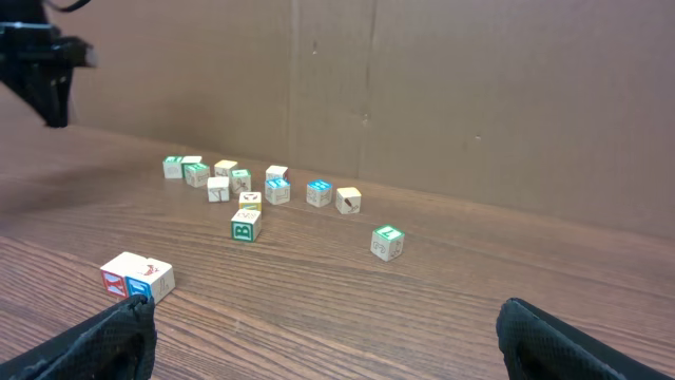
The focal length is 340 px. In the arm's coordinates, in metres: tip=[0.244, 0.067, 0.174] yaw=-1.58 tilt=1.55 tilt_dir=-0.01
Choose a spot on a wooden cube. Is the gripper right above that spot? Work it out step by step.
Wooden cube: at (348, 194)
Going straight down, the gripper lands: below the picture
Offset right in the picture ≈ 0.031 m
Offset up in the picture ≈ 0.394 m
Picture right, in the arm's axes = (cos(yaw), sin(yaw)) = (cos(-1.58), sin(-1.58)) = (-0.009, -1.000)
Picture up, in the arm's axes = (-sin(yaw), cos(yaw)) = (1.000, -0.009)
Move = offset right * picture right + offset up * picture up = 0.031 * (-0.009, -1.000) + 0.394 * (1.000, -0.009) = (0.394, -0.035) m
Target = tip + move = (0.244, 0.067) + (0.394, -0.035) = (0.638, 0.032) m
Distance to move = sqrt(0.394^2 + (-0.035)^2) = 0.396 m
Lined up (within 0.02 m)? 0.396 >= 0.02, so no
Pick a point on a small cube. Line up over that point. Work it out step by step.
Small cube: at (387, 236)
Going straight down, the gripper lands: below the picture
Offset right in the picture ≈ 0.075 m
Offset up in the picture ≈ 0.282 m
Picture right, in the arm's axes = (cos(yaw), sin(yaw)) = (cos(-1.58), sin(-1.58)) = (-0.009, -1.000)
Picture up, in the arm's axes = (-sin(yaw), cos(yaw)) = (1.000, -0.009)
Move = offset right * picture right + offset up * picture up = 0.075 * (-0.009, -1.000) + 0.282 * (1.000, -0.009) = (0.281, -0.078) m
Target = tip + move = (0.244, 0.067) + (0.281, -0.078) = (0.525, -0.011) m
Distance to move = sqrt(0.281^2 + (-0.078)^2) = 0.292 m
Lined up to begin with (within 0.02 m)? 0.292 >= 0.02, so no
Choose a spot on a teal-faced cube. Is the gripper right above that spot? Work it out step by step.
Teal-faced cube: at (320, 188)
Going straight down, the gripper lands: below the picture
Offset right in the picture ≈ -0.013 m
Offset up in the picture ≈ 0.410 m
Picture right, in the arm's axes = (cos(yaw), sin(yaw)) = (cos(-1.58), sin(-1.58)) = (-0.009, -1.000)
Picture up, in the arm's axes = (-sin(yaw), cos(yaw)) = (1.000, -0.009)
Move = offset right * picture right + offset up * picture up = -0.013 * (-0.009, -1.000) + 0.410 * (1.000, -0.009) = (0.410, 0.009) m
Target = tip + move = (0.244, 0.067) + (0.410, 0.009) = (0.654, 0.076) m
Distance to move = sqrt(0.410^2 + 0.009^2) = 0.410 m
Lined up (within 0.02 m)? 0.410 >= 0.02, so no
